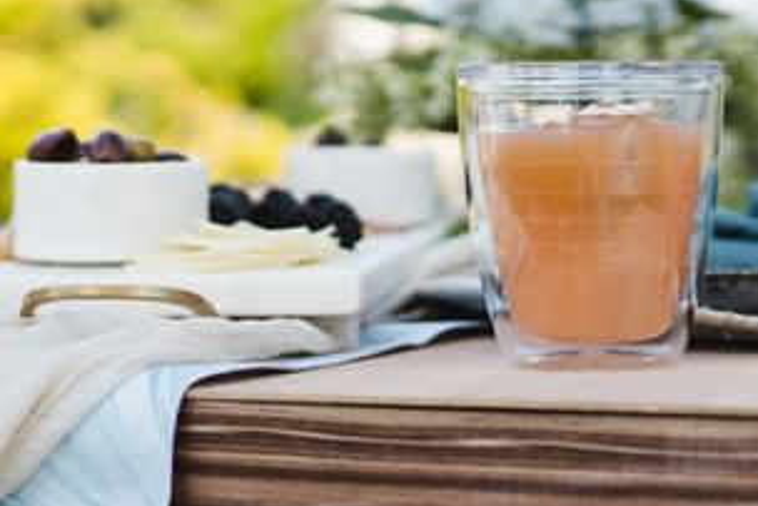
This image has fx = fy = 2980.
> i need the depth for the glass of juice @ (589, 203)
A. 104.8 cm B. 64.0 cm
A. 104.8 cm
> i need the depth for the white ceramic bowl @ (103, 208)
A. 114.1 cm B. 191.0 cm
A. 114.1 cm
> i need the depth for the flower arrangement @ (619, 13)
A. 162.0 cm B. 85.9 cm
A. 162.0 cm
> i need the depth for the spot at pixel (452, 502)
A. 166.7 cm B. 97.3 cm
B. 97.3 cm
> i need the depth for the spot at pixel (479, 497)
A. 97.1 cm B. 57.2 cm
A. 97.1 cm
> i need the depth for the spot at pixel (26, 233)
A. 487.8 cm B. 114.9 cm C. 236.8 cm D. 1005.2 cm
B. 114.9 cm
